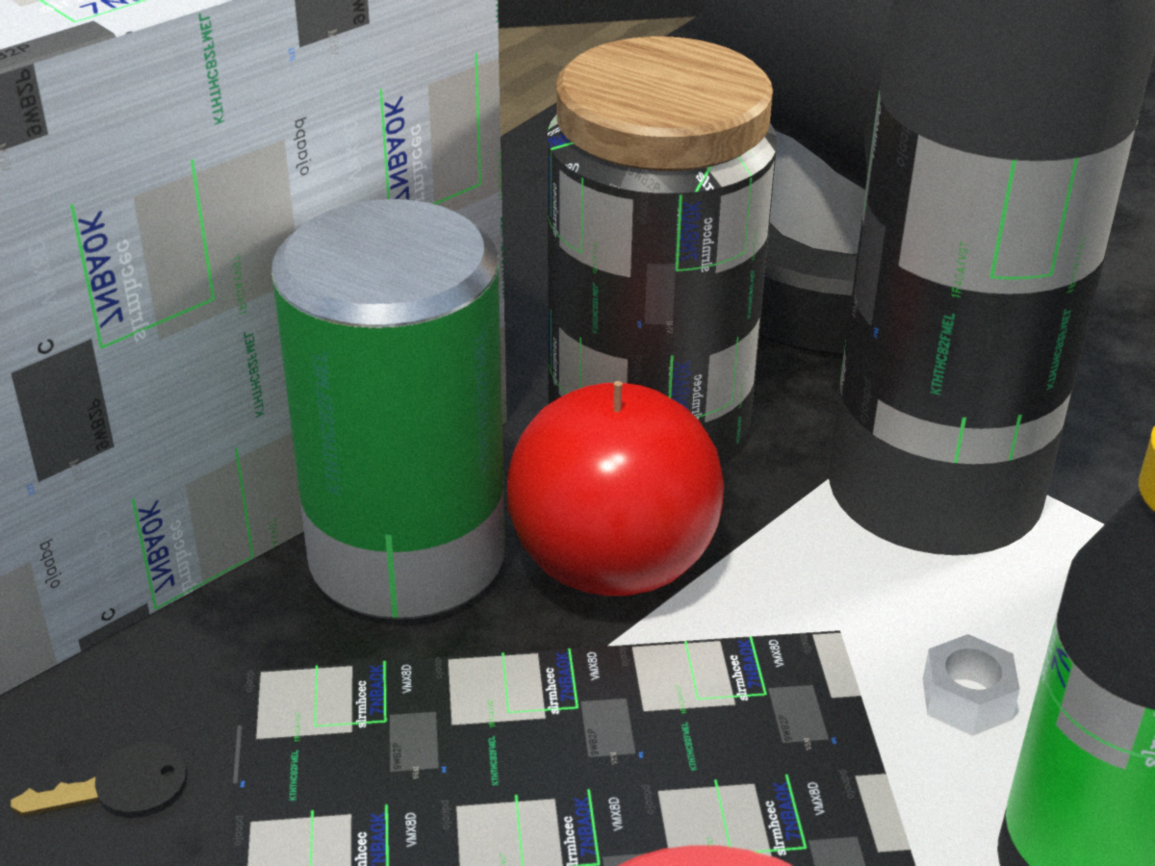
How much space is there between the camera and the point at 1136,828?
0.408 meters

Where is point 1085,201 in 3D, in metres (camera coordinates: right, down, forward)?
(0.147, -0.067, 0.476)

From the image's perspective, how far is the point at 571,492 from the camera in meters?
0.499

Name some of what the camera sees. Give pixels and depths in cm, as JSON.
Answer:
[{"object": "jar", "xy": [660, 225], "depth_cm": 52.0}, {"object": "can", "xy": [395, 403], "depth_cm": 47.2}]

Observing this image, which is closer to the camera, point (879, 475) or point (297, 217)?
point (297, 217)

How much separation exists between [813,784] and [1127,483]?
20.1cm

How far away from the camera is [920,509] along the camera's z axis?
54.6 centimetres

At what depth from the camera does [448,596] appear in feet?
1.720

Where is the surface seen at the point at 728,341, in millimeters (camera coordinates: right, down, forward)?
(51, -31, 558)

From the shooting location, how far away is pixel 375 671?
0.492 m

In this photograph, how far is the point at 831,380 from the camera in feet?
2.087

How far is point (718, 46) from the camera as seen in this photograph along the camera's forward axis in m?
0.550

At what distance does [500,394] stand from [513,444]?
9.9 cm

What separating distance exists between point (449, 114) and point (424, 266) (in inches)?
2.78

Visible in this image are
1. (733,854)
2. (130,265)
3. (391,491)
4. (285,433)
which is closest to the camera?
(733,854)

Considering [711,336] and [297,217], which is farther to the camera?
[711,336]

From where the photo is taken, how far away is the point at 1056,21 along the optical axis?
0.439 metres

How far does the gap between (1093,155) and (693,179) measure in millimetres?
120
